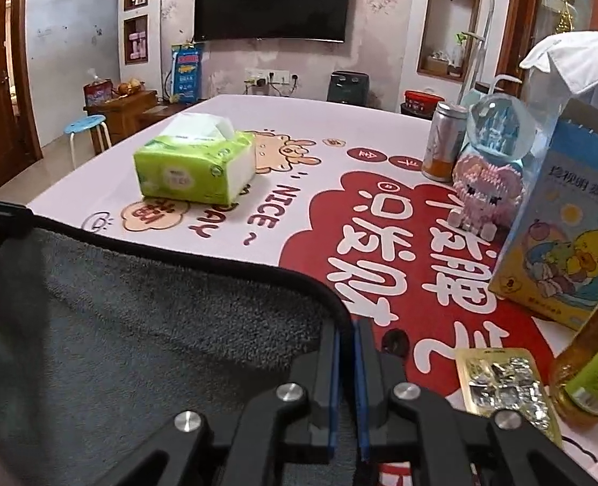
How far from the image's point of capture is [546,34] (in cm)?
79.1

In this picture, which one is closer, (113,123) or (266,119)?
(266,119)

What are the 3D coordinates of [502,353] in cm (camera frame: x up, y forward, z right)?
(-8.9, 21.3, 15.8)

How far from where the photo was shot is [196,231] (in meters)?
0.344

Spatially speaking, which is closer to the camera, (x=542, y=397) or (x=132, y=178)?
(x=542, y=397)

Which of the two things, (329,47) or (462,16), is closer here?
(462,16)

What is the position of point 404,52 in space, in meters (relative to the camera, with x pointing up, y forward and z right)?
(1.140, 1.652, 0.593)

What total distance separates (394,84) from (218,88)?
1.266 m

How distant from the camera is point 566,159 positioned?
0.177m

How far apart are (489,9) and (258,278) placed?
2.000 metres

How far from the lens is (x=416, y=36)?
1511 mm

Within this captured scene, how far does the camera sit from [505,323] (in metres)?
0.244

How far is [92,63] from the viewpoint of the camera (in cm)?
278.1

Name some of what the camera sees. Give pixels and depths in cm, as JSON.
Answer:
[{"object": "snow globe", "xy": [498, 129], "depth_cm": 36.1}, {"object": "can", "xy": [443, 139], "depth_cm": 41.8}, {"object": "blister pack", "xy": [504, 387], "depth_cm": 18.7}, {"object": "blue duck box", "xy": [584, 237], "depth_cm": 18.9}]

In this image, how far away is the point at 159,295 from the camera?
0.581ft

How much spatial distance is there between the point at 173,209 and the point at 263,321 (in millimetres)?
276

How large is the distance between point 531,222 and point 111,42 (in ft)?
14.050

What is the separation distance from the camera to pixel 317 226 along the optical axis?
0.354 meters
